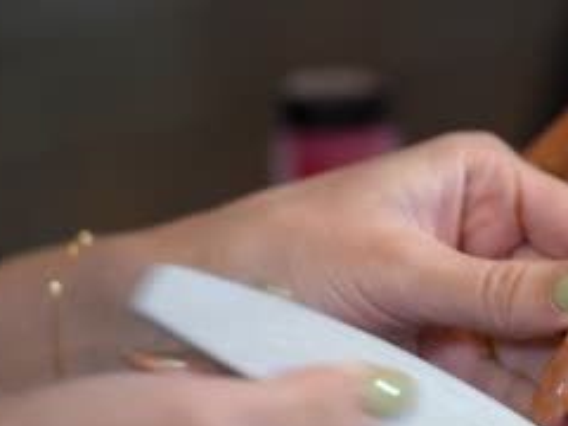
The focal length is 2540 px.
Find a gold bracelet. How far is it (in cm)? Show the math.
Position in the image: (57, 297)
Edges: (55, 377), (76, 233)
Apparent size = √((76 - 55)² + (377 - 233)²) = 146 px
Actual size ≈ 4.2 cm
Depth = focal length × actual size / apparent size = 2540 × 4.2 / 146 = 73.1 cm
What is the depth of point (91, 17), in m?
0.91
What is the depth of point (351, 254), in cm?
66.8
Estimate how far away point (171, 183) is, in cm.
94.0
